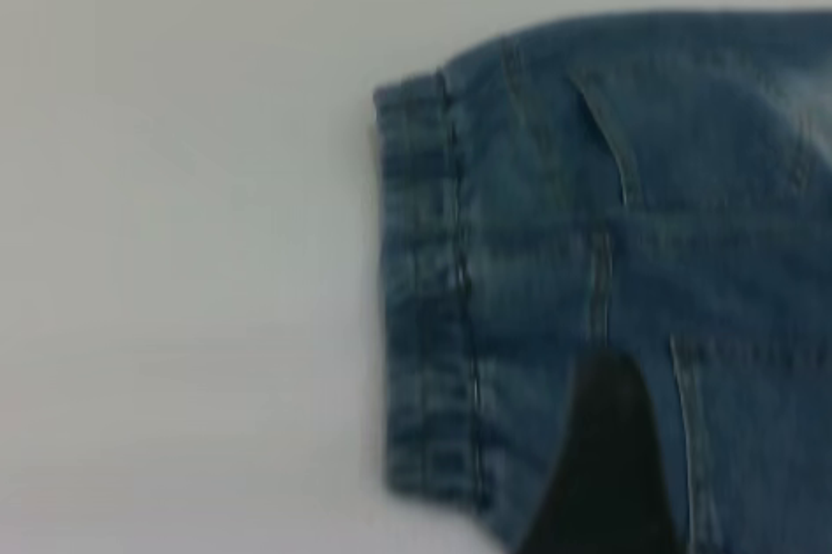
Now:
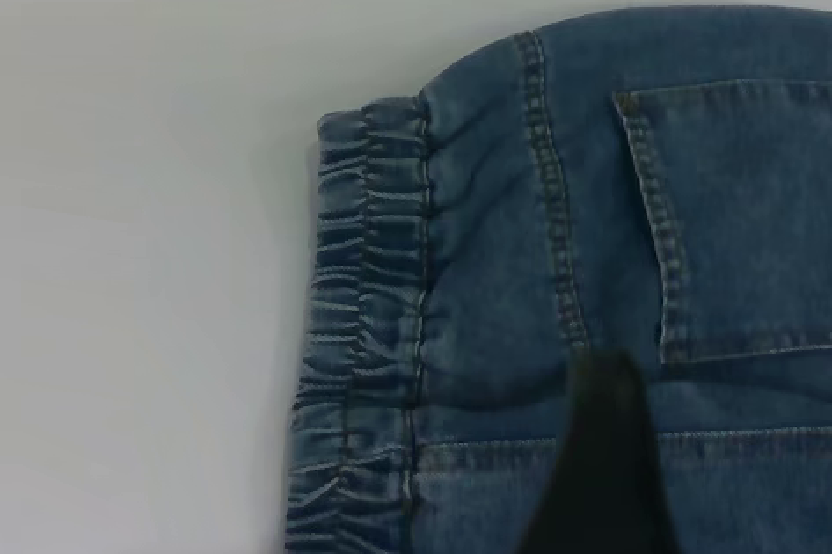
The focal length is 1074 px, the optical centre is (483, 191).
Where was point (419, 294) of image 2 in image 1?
[453, 184]
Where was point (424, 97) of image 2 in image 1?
[440, 74]
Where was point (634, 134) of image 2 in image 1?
[587, 91]
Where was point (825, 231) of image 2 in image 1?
[730, 133]
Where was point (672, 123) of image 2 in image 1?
[612, 82]
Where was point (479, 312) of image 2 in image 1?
[495, 192]
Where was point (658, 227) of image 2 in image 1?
[613, 142]
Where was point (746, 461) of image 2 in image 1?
[692, 258]
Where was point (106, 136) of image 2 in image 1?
[233, 132]
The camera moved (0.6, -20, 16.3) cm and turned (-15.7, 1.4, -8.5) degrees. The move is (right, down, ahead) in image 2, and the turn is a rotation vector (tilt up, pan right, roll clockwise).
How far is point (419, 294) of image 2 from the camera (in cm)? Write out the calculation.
Match in image 1: (453, 184)
Lens distortion: small
Corrected for the turn = (453, 184) rotated by (15.7, -1.4, 8.5) degrees = (449, -124)
Shift in y = -124 − 294 = -418 px
Pixels from centre = -124 − 191 = -315 px
Depth = (focal length × move down − pixels from centre × move ahead) ÷ shift = (1074 × (-20) − (-315) × 16.3) ÷ (-418) = (-21480 − (-5134.5)) ÷ (-418) = -16345.5 ÷ (-418) = 39.1 cm
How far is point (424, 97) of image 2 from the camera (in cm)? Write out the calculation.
Match in image 1: (440, 74)
Lens distortion: small
Corrected for the turn = (440, 74) rotated by (15.7, -1.4, 8.5) degrees = (452, -248)
Shift in y = -248 − 97 = -345 px
Pixels from centre = -248 − 191 = -439 px
Depth = (focal length × move down − pixels from centre × move ahead) ÷ shift = (1074 × (-20) − (-439) × 16.3) ÷ (-345) = (-21480 − (-7155.7)) ÷ (-345) = -14324.3 ÷ (-345) = 41.5 cm
